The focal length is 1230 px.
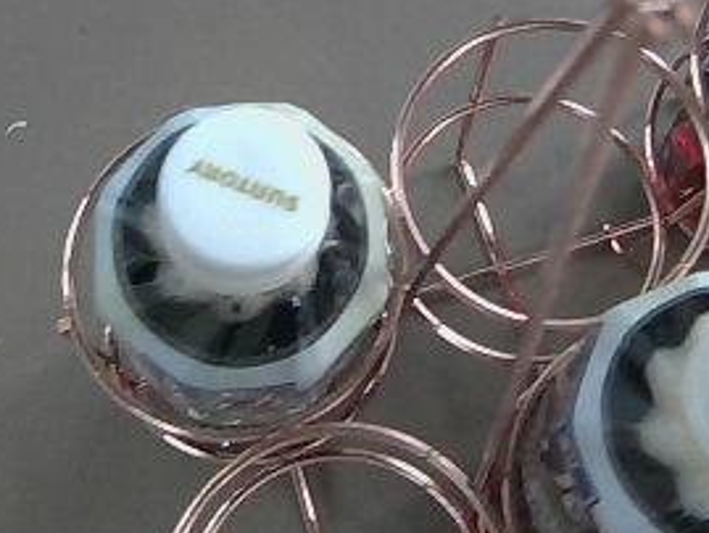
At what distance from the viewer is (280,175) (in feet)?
0.886

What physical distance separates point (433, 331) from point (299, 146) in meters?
0.136

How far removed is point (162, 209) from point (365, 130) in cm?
15.4

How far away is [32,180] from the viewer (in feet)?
1.336

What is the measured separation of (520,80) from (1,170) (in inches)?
7.02

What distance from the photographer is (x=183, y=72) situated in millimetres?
419

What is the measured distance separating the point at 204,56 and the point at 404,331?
118 millimetres

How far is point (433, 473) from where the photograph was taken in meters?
0.383

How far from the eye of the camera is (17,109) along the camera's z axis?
0.414 metres

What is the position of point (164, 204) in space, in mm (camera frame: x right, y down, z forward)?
(-42, -14, 271)

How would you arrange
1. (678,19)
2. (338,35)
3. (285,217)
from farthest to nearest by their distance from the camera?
(338,35), (285,217), (678,19)

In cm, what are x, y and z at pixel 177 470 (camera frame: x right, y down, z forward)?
(-5.4, 6.2, 38.3)

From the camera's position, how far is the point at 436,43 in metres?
0.425

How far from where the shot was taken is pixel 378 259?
12.11 inches

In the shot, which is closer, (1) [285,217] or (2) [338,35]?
(1) [285,217]

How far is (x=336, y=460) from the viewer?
382 mm

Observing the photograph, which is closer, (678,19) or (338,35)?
(678,19)

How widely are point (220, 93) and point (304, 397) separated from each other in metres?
0.131

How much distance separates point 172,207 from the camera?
0.268 metres

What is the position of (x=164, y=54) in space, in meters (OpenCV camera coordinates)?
(-0.066, -0.073, 0.421)

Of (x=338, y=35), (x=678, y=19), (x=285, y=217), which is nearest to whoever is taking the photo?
(x=678, y=19)

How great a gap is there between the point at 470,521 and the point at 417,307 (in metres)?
0.067
